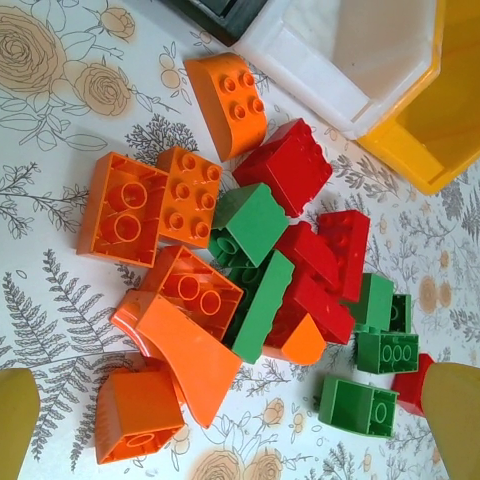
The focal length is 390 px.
Input: Plotting raw top-origin pixel (x, y) centers on a standard y-up chart, which point sits nearer the chart's top, the green brick at column 249, row 224 or the orange curved brick at column 222, row 80?
Output: The green brick
Input: If this photo were flipped left-to-right, would the orange plastic cube at column 120, row 230 be to the right or left of the orange curved brick at column 222, row 80?
Output: Right
Input: A scanner reads this picture one horizontal line at a time, beginning with the bottom line. Which of the orange curved brick at column 222, row 80 or the orange plastic cube at column 120, row 230 does it reach first?
Output: The orange plastic cube
Input: Looking at a see-through print of this image from behind, is the orange curved brick at column 222, row 80 to the right or left of the orange plastic cube at column 120, row 230?
Output: Left
